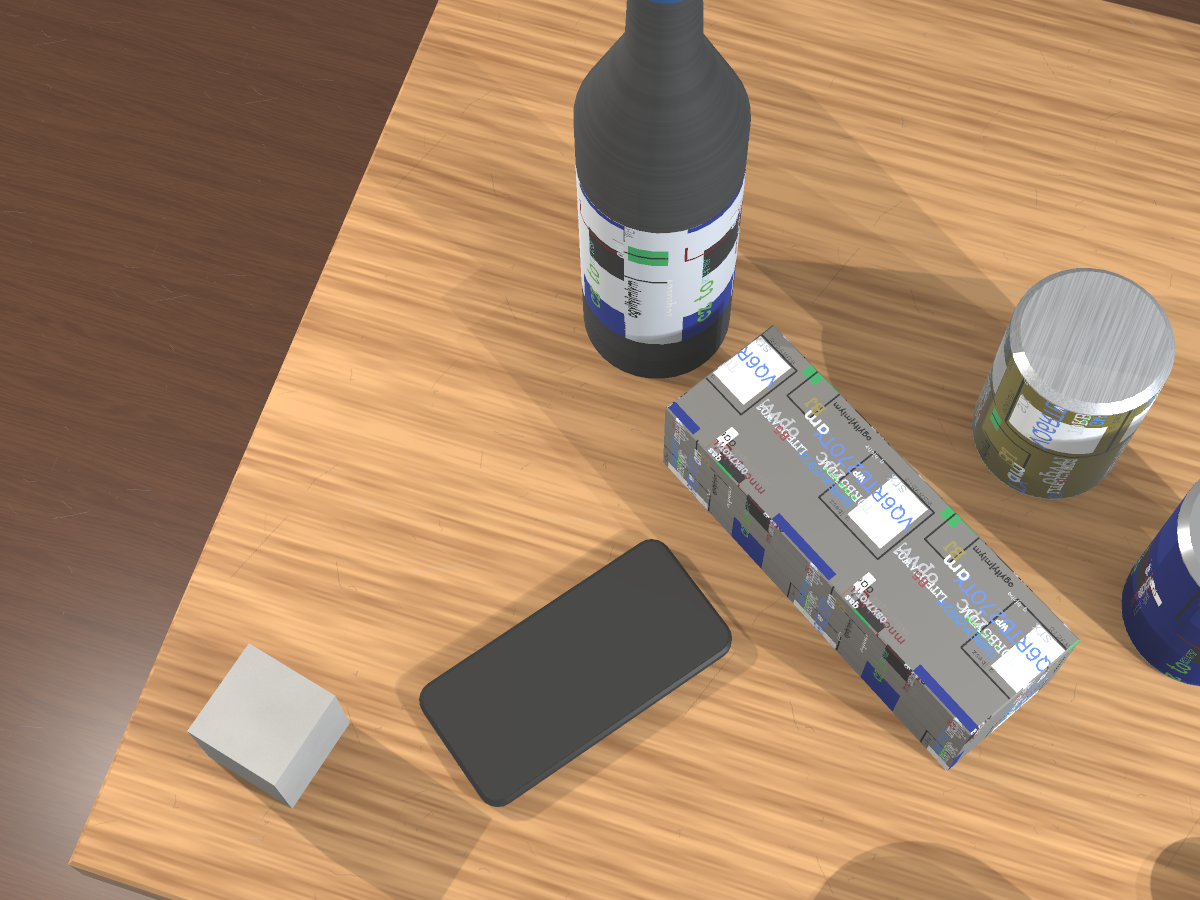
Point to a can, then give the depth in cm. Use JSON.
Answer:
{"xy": [1071, 382], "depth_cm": 83.9}

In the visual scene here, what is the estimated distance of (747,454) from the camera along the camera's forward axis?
0.874 meters

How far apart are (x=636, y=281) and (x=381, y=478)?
0.173 metres

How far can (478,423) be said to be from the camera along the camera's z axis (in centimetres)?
95.6

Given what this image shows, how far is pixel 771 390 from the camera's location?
88.6 centimetres

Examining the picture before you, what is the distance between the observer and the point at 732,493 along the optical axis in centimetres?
88.3

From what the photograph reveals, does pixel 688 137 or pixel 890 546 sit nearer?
pixel 688 137

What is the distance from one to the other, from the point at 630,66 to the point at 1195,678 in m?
0.393

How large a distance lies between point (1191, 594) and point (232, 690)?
1.397 feet

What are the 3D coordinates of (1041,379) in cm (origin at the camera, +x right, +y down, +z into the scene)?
(19.6, -3.1, 84.0)

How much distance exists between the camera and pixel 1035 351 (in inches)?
33.27

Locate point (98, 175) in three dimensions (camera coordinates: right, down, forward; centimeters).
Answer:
(-46.1, -25.2, 173.5)

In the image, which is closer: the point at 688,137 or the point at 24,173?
the point at 688,137

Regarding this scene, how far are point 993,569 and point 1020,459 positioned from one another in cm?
7.6

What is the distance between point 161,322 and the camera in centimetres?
167.5

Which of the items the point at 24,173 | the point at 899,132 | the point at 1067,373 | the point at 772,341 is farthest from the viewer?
the point at 24,173

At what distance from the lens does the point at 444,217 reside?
3.290ft

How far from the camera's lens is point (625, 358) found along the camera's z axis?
3.118ft

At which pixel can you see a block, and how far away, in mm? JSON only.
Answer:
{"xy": [270, 725], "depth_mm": 847}
